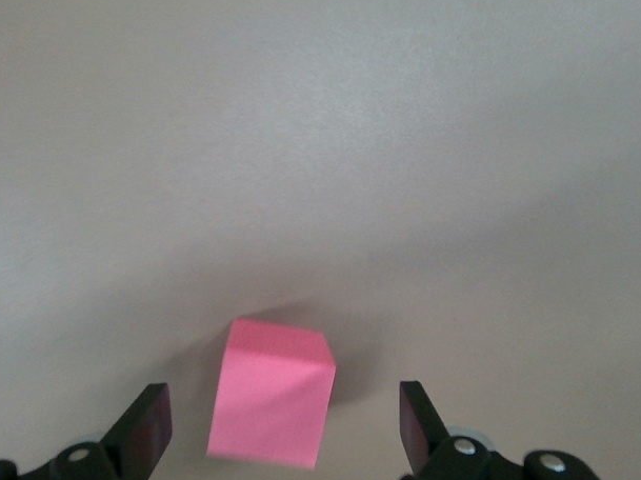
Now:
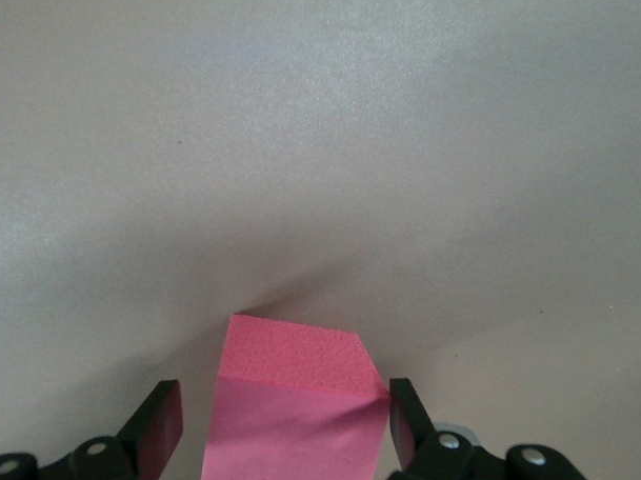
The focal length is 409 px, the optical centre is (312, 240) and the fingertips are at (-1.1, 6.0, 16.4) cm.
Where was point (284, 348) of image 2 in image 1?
[269, 339]
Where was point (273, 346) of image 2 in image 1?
[261, 338]
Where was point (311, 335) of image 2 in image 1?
[289, 332]
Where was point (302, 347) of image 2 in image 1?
[281, 339]
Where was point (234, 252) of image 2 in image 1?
[240, 275]
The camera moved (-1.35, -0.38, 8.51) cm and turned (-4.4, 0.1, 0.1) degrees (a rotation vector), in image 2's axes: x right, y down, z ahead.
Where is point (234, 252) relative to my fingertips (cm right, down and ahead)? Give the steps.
Match in image 1: (240, 275)
Lens distortion: small
Without the rotation = (240, 275) rotated by (4.4, -0.1, -0.1) degrees = (240, 244)
Disparity in y = 244 − 252 = -8 px, too small to triangulate
Estimated depth ≈ 18.0 cm
Right of the camera = (x − centre x) × depth ÷ focal length = (234 − 312) × 18.0 ÷ 409 = -3.4 cm
Down from the camera = (y − centre y) × depth ÷ focal length = (252 − 240) × 18.0 ÷ 409 = 0.5 cm
From the fingertips = (right, down, depth) − fingertips = (-3.4, 0.5, 18.0) − (-1.1, 6.0, 16.4) = (-2.3, -5.5, 1.6) cm
Between the fingers? no
